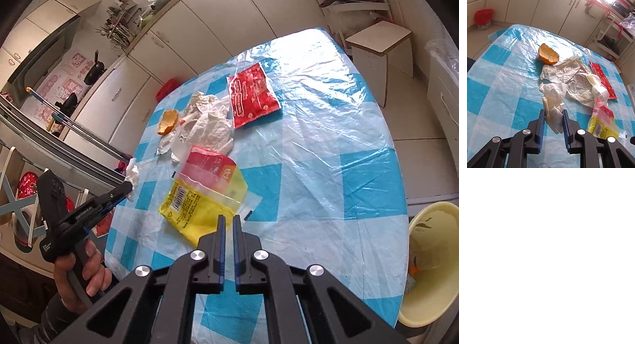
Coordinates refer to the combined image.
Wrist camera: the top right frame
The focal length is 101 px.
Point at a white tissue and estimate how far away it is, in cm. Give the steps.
Location: (554, 95)
Edge pixels: (549, 127), (553, 83)
Size in pixels = sqrt((553 - 549)**2 + (127 - 83)**2) = 44 px
Actual size ~ 5.8 cm
Distance from the camera = focal length * actual size / size in pixels = 101 * 5.8 / 44 = 13.3 cm
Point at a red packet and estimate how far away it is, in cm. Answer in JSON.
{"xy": [604, 78], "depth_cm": 30.4}
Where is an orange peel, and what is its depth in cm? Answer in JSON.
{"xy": [548, 54], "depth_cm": 24.8}
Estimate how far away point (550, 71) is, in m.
0.216
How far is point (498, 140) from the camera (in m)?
0.060
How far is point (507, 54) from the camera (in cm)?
21.1
